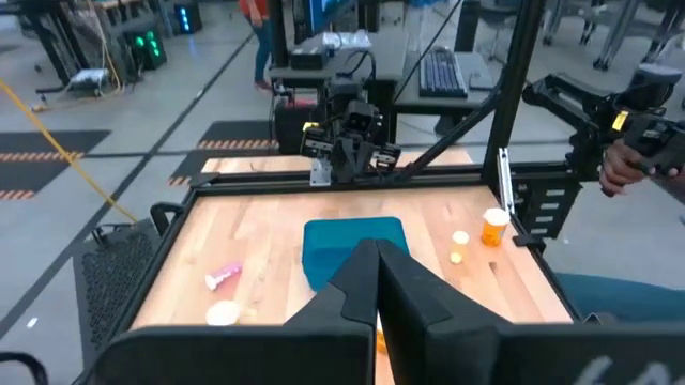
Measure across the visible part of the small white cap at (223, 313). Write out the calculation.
Actual span ≈ 4.8 cm
Opposite edges: (207, 313), (240, 313)
Span in the image = 240 - 207 = 33 px
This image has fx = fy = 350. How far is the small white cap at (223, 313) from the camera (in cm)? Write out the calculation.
Depth = focal length * actual span / span in the image = 350 * 4.8 / 33 = 50.9 cm
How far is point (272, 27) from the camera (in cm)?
110.6
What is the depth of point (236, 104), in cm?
350.8
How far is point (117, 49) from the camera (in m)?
3.947
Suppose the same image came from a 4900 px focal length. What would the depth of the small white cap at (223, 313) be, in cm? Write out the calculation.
Depth = focal length * actual span / span in the image = 4900 * 4.8 / 33 = 712.7 cm
